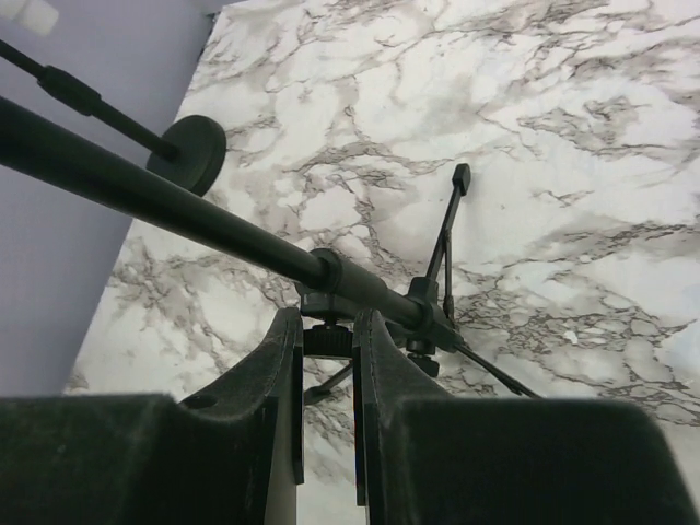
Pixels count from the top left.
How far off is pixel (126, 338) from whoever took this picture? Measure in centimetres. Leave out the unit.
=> 43.2
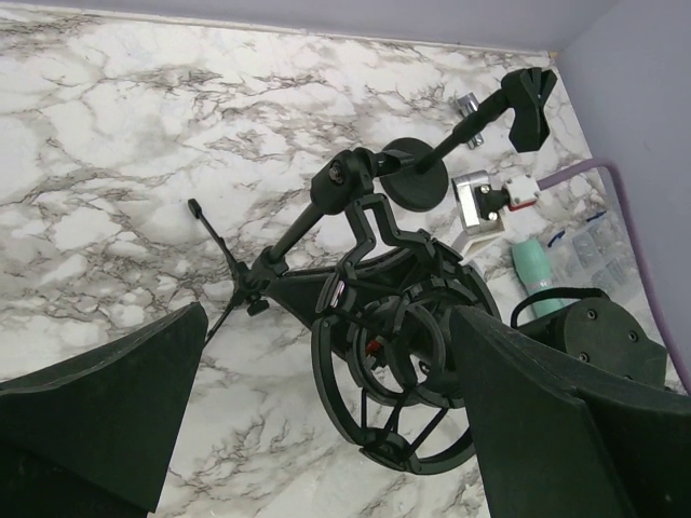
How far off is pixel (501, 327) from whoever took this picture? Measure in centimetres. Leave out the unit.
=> 11.8
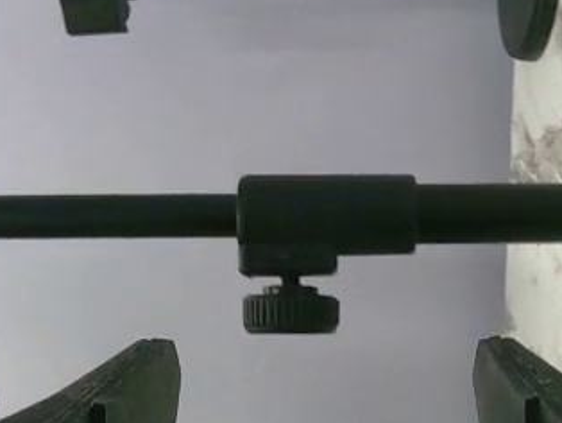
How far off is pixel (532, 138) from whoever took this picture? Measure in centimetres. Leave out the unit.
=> 48.6
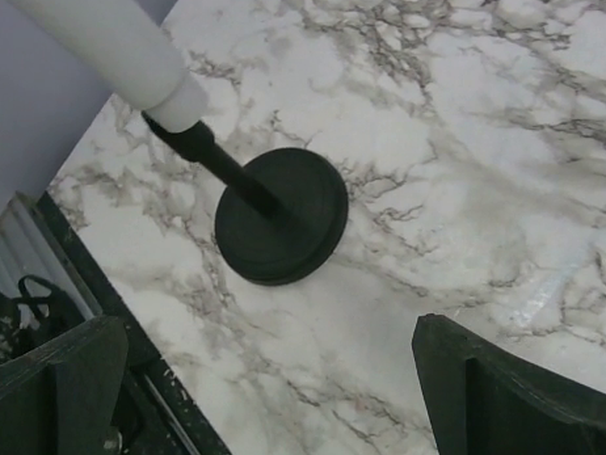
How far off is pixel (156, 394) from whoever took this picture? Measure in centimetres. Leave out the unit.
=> 40.8
